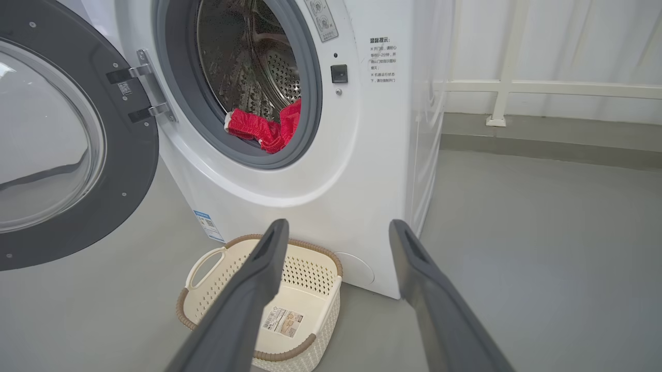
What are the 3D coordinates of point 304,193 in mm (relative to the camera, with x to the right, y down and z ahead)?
(-46, 9, 457)

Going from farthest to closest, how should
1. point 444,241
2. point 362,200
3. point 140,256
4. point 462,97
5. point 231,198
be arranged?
point 462,97, point 140,256, point 444,241, point 231,198, point 362,200

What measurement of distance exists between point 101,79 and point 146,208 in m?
0.716

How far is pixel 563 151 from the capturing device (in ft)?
2.676

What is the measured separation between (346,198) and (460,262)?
356mm

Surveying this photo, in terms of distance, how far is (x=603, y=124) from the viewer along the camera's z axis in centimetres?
86.4

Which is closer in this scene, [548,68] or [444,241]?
[444,241]

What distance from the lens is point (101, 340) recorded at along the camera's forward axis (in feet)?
1.738

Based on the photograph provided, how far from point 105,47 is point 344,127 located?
41.6 centimetres

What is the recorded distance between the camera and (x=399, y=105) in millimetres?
282

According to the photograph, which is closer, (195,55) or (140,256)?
(195,55)

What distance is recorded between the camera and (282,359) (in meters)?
0.324

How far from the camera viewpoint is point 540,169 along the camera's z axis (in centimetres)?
81.5

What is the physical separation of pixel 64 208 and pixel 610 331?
972 millimetres

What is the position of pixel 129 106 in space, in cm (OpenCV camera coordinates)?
(-35.8, -14.7, 43.8)

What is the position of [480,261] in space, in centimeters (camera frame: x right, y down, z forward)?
(34.0, 16.5, 56.9)

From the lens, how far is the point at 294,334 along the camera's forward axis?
1.591 feet

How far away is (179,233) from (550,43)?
135.2 centimetres

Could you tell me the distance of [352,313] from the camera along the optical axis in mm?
511

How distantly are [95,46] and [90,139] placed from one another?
0.150 metres

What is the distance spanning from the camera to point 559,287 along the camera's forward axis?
0.494 metres

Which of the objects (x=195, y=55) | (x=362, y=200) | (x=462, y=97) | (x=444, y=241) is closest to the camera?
(x=362, y=200)

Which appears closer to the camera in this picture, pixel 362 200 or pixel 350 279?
pixel 362 200
